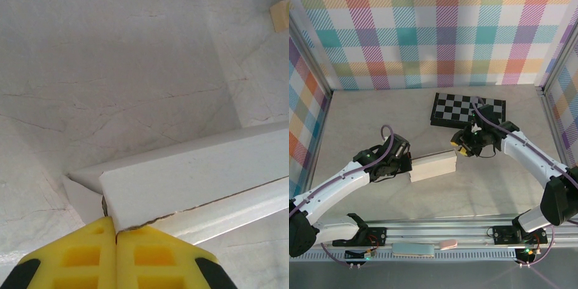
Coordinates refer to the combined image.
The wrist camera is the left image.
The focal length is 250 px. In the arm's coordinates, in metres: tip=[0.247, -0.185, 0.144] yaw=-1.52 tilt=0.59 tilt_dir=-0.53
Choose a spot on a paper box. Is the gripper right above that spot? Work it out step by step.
Paper box: at (212, 176)
Going straight down, the gripper lands at: (68, 188)
Offset right in the image ~ 0.040 m
Offset up in the image ~ 0.019 m
Image right, in the arm's axes = (cos(yaw), sin(yaw)) = (cos(-1.52), sin(-1.52)) = (0.051, -0.999)
Image up, in the arm's axes = (-sin(yaw), cos(yaw)) = (0.999, 0.051)
Move = offset right * image right + offset up * image up = 0.040 * (0.051, -0.999) + 0.019 * (0.999, 0.051) = (0.021, -0.039) m
Goal = tip + move = (0.247, -0.185) + (0.021, -0.039) = (0.268, -0.224) m
Distance to move = sqrt(0.021**2 + (-0.039)**2) = 0.044 m
Lined up (within 0.02 m)? 0.044 >= 0.02, so no
